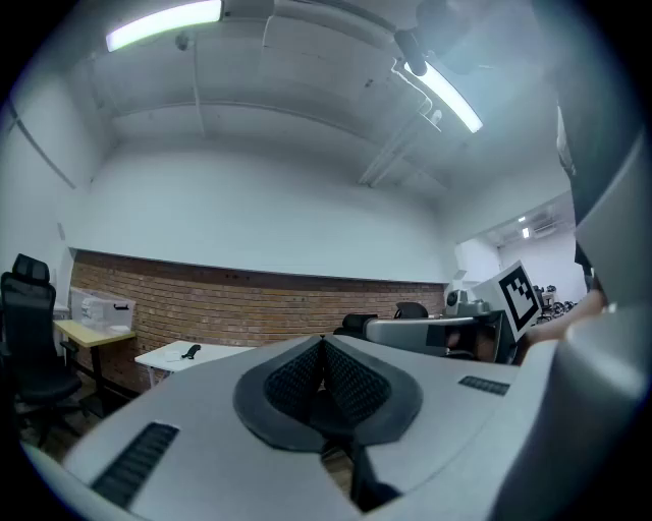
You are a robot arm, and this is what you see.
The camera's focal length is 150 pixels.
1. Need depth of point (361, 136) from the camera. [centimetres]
160.4
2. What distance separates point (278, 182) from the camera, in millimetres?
1532
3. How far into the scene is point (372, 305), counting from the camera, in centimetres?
171.8
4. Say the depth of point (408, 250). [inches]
78.8
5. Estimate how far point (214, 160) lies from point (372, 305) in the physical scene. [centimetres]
247.3
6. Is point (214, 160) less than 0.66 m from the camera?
nope
